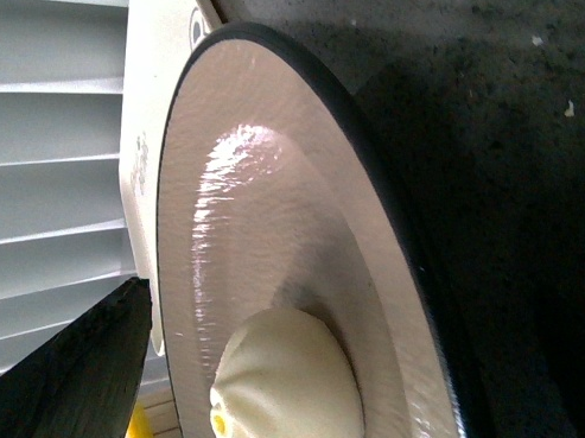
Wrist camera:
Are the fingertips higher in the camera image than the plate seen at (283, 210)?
No.
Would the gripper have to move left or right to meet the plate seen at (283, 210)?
For the plate seen at (283, 210), it's left.
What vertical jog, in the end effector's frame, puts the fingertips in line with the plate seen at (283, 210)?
Move 1.1in down.
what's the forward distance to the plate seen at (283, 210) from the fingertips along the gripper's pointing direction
Around 3.0in to go.
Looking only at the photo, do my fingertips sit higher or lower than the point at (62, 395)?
In the photo, the fingertips appear higher than the point at (62, 395).
